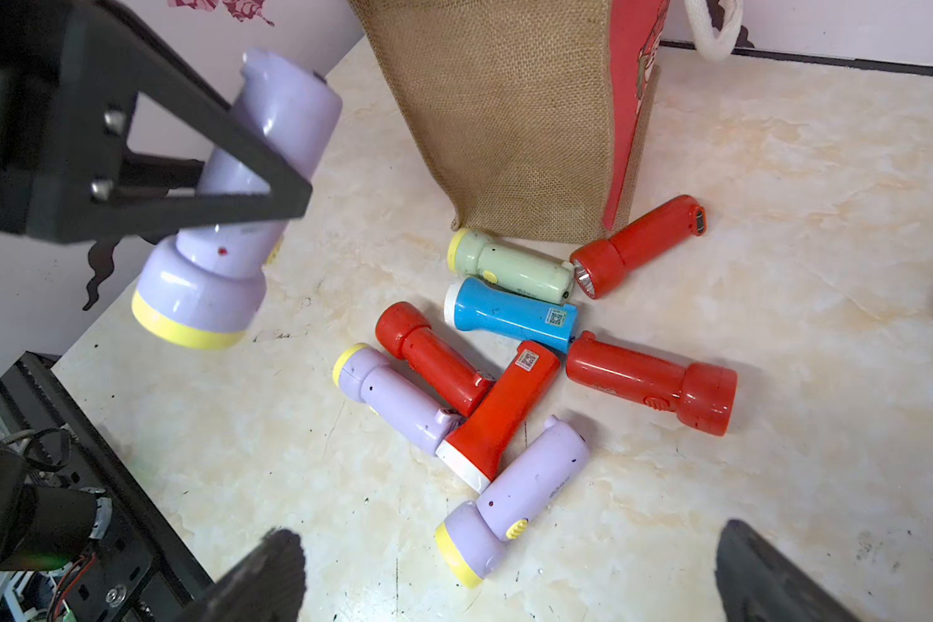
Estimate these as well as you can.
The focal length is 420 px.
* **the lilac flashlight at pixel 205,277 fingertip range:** 16.9 cm.
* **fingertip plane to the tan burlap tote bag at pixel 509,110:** 29.5 cm.
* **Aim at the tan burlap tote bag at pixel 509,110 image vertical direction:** Up.
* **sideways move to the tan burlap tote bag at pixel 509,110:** 0.3 cm left.
